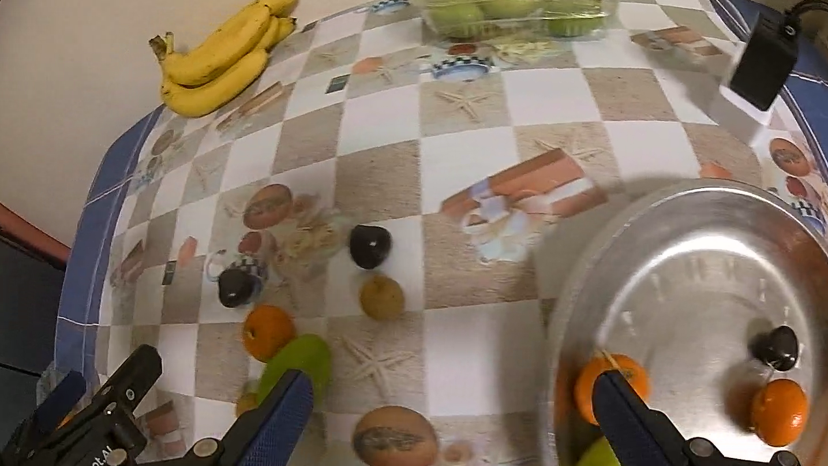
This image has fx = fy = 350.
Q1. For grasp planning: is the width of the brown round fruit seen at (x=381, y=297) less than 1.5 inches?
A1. yes

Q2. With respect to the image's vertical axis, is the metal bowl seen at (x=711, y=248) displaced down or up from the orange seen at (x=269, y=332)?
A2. up

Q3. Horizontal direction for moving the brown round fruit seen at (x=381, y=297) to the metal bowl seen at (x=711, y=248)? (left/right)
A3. right

